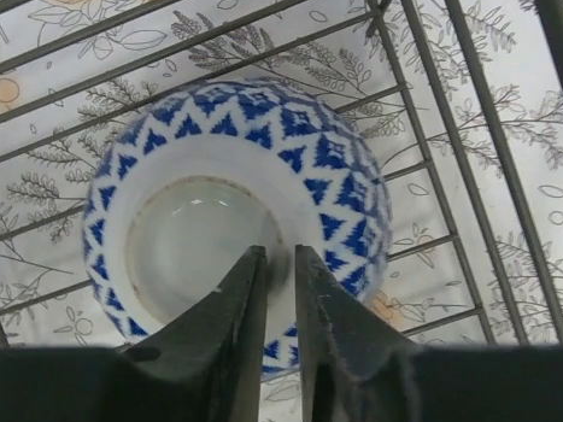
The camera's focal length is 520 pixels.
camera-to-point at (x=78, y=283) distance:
24cm.
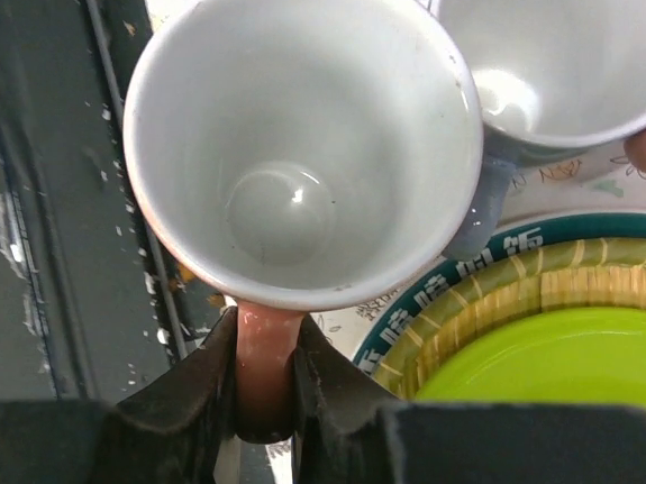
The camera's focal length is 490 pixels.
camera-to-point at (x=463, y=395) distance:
17cm.
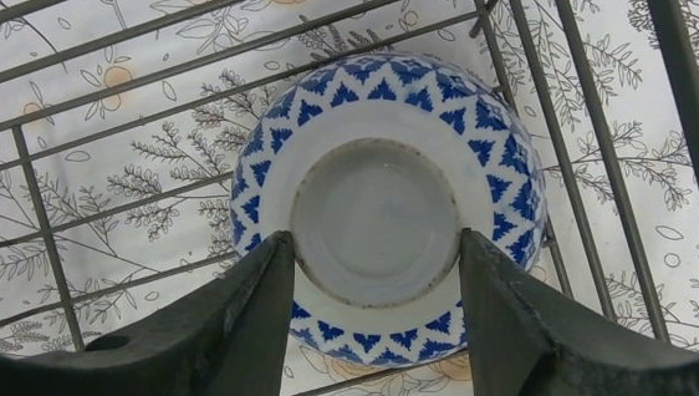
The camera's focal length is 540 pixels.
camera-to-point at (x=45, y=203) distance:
25cm.
